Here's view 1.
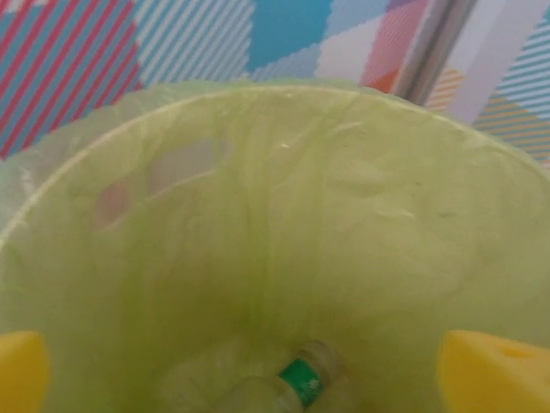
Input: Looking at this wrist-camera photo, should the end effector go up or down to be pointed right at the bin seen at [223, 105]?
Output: Up
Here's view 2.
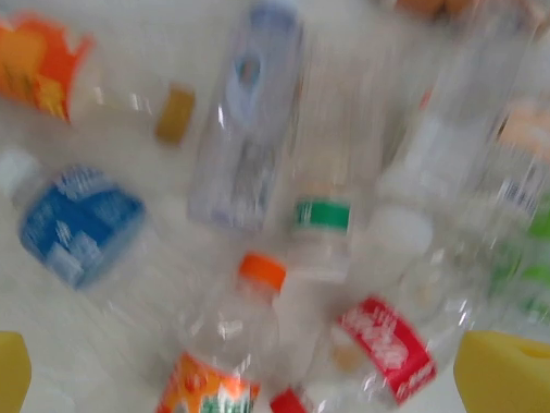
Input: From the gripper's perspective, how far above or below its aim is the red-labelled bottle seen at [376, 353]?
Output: Down 4.6 inches
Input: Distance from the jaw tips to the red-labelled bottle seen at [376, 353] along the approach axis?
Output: About 4.3 inches
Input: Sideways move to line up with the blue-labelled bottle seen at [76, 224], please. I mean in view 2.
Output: Left 3.6 inches
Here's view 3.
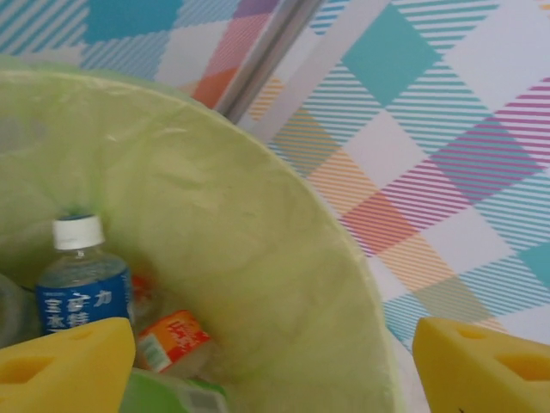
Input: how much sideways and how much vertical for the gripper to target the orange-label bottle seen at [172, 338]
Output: Left 3.4 inches and down 6.3 inches
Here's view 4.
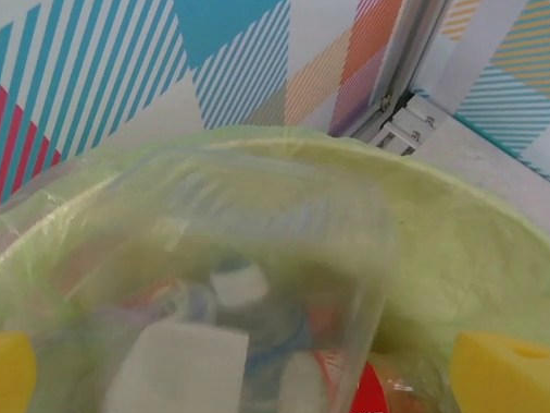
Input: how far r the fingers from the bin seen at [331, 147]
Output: About 3.8 inches
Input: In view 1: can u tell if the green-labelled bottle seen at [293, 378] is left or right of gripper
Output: Right
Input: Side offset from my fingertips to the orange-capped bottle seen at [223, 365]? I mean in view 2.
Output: Left 0.3 inches
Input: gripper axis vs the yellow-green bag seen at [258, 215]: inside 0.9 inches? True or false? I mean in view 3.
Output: False
